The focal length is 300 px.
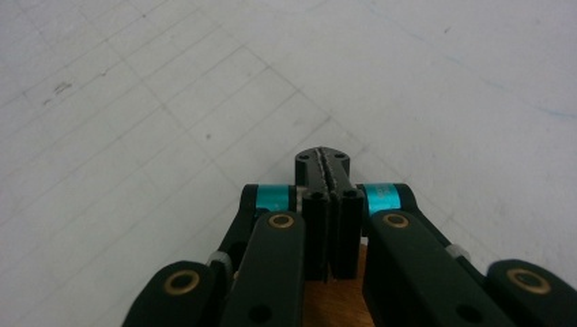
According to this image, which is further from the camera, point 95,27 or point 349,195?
point 95,27

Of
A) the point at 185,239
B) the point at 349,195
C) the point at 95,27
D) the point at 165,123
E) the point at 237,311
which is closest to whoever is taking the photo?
the point at 237,311

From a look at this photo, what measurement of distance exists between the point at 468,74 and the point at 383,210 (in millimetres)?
93

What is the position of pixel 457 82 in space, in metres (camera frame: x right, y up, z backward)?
(0.073, 0.035, -0.126)

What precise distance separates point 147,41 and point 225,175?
89 mm

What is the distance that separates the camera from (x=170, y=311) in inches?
1.88

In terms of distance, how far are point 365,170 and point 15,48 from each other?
0.630 ft

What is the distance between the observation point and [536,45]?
130 millimetres

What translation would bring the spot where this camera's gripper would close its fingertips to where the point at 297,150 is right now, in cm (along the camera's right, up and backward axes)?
(-0.5, 1.2, -0.7)

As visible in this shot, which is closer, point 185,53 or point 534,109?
point 534,109

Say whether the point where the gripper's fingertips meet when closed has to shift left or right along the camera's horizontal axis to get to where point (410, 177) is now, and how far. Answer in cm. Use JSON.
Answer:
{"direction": "right", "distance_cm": 3.7}

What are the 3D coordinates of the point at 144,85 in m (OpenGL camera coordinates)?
(-0.068, 0.037, -0.140)

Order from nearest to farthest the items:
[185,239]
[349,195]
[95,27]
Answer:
[349,195]
[185,239]
[95,27]

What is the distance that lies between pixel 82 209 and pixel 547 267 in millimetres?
169

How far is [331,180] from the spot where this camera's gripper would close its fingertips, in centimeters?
3.1

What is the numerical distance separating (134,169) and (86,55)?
0.076 m

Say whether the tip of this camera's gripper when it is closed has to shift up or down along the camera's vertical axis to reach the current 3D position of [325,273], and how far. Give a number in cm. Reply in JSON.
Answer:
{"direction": "down", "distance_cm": 2.3}

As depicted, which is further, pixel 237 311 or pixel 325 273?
pixel 325 273

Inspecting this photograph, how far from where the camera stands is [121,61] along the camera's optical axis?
0.483ft

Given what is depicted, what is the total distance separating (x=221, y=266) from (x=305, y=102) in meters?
0.084

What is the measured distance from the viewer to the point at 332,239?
78mm

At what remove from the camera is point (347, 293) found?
81mm

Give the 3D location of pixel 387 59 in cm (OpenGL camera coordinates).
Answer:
(4.5, 4.7, -13.4)

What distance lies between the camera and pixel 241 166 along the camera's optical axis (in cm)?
11.9

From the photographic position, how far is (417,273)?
52mm

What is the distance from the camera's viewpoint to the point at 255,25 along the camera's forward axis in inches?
5.89

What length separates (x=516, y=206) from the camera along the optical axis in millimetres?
104
